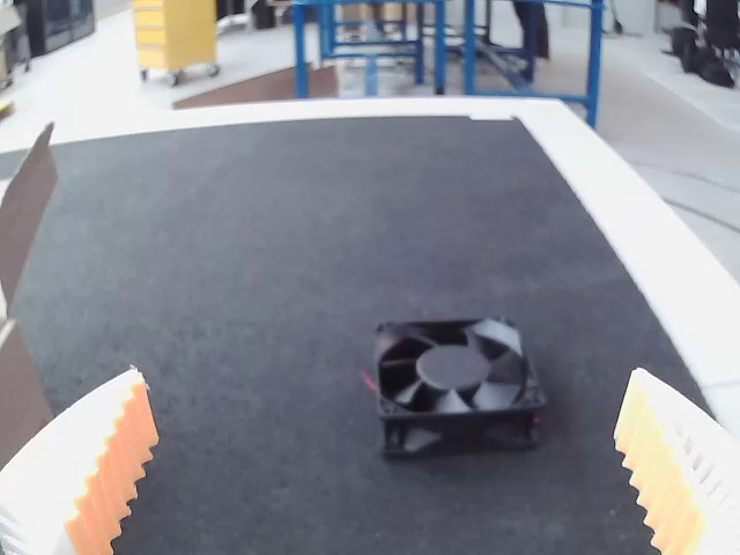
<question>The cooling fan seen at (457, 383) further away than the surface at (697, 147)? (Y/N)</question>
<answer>N</answer>
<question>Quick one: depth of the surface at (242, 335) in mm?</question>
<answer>approx. 457 millimeters</answer>
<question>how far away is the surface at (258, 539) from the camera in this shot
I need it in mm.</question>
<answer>approx. 301 millimeters</answer>
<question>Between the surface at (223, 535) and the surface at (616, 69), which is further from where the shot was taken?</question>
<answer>the surface at (616, 69)</answer>
